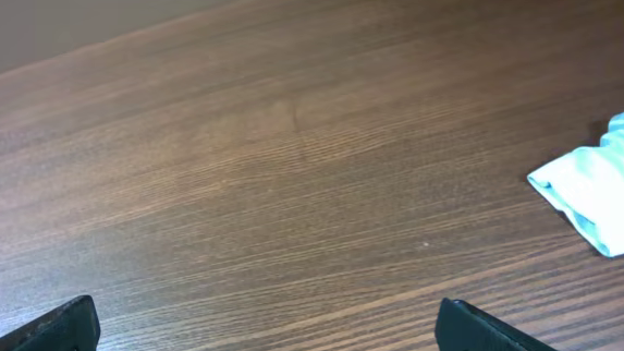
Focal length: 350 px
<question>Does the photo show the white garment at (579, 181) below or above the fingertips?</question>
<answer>above</answer>
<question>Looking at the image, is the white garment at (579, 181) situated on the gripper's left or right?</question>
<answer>right</answer>
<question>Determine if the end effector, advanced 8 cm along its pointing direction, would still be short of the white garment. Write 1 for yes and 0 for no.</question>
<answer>1</answer>
